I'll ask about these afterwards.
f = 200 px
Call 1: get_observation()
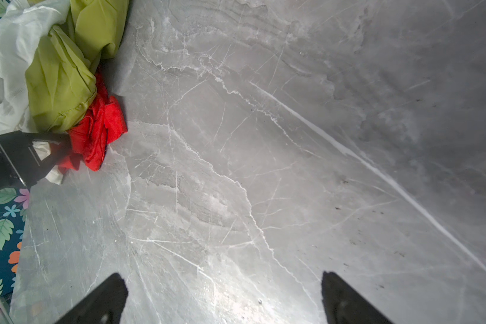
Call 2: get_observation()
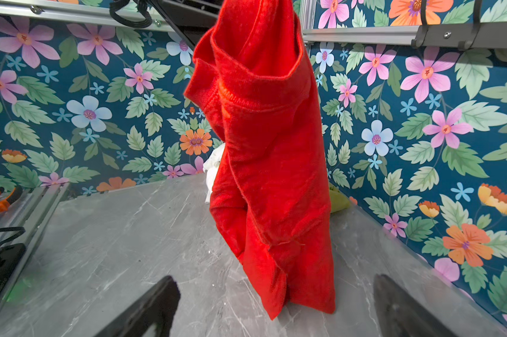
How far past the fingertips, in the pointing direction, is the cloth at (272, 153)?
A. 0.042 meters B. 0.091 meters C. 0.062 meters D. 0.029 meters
B. 0.091 meters
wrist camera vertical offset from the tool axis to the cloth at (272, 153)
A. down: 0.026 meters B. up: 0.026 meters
B. up: 0.026 meters
